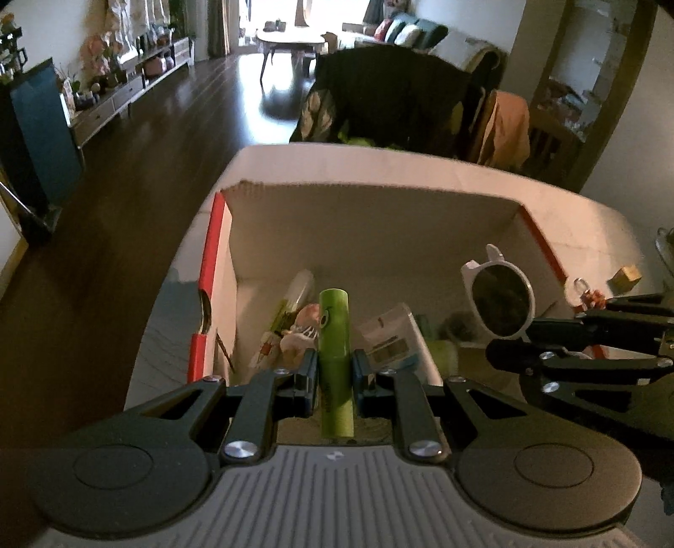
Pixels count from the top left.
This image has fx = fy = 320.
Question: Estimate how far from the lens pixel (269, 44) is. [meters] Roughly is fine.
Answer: Roughly 2.37 meters

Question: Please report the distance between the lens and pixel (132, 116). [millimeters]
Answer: Roughly 2137 millimeters

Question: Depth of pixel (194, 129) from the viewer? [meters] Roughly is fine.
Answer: Roughly 2.00 meters

